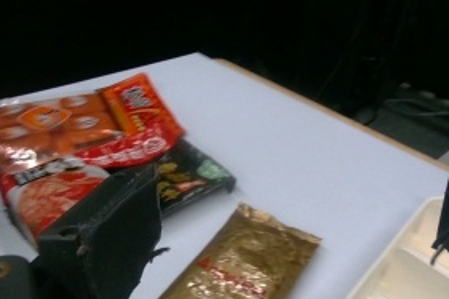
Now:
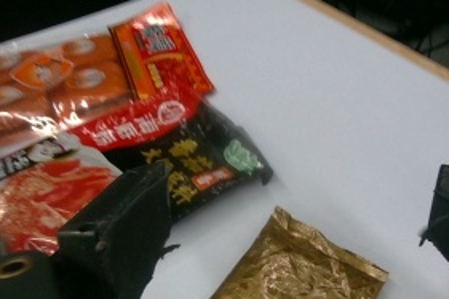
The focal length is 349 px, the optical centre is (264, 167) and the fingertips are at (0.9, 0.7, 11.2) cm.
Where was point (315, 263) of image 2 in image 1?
[271, 233]
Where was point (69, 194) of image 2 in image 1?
[82, 192]
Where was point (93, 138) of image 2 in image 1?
[93, 160]
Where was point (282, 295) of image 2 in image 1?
[248, 250]
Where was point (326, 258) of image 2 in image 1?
[278, 231]
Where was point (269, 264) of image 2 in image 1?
[237, 234]
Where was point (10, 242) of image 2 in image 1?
[36, 223]
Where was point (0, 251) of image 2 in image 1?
[25, 233]
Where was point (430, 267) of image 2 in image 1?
[353, 235]
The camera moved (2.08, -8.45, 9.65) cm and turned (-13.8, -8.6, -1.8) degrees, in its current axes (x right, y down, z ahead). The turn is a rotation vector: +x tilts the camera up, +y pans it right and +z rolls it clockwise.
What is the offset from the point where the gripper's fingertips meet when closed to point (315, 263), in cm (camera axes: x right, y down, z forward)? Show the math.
Match in image 1: (271, 233)
Lens distortion: small
Without the rotation = (271, 233) rotated by (13.8, 8.6, 1.8) degrees = (323, 149)
Shift in y = 149 - 263 = -114 px
Pixels from centre = 149 - 167 = -18 px
Depth = (focal length * move down - pixels from centre * move ahead) / shift = (349 * (-8.45) - (-18) * 9.65) / (-114) = (-2949.05 - (-173.7)) / (-114) = -2775.35 / (-114) = 24.3 cm
Right of the camera = (x - centre x) * depth / focal length = (315 - 264) * 24.3 / 349 = 3.6 cm
Down from the camera = (y - centre y) * depth / focal length = (263 - 167) * 24.3 / 349 = 6.7 cm
From the fingertips = (right, down, depth) - fingertips = (3.6, 6.7, 24.3) - (0.9, 0.7, 11.2) = (2.7, 6.0, 13.1) cm
Between the fingers? no
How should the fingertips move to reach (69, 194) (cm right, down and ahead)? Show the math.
Match in image 1: (82, 192)
Lens distortion: small
Without the rotation = (82, 192) rotated by (13.8, 8.6, 1.8) degrees = (143, 104)
Shift in y = 104 - 194 = -90 px
Pixels from centre = 104 - 167 = -63 px
Depth = (focal length * move down - pixels from centre * move ahead) / shift = (349 * (-8.45) - (-63) * 9.65) / (-90) = (-2949.05 - (-607.95)) / (-90) = -2341.1 / (-90) = 26.0 cm
Right of the camera: about -14.7 cm
Down from the camera: about 2.0 cm
From the fingertips = (right, down, depth) - fingertips = (-14.7, 2.0, 26.0) - (0.9, 0.7, 11.2) = (-15.6, 1.3, 14.8) cm
Between the fingers? no
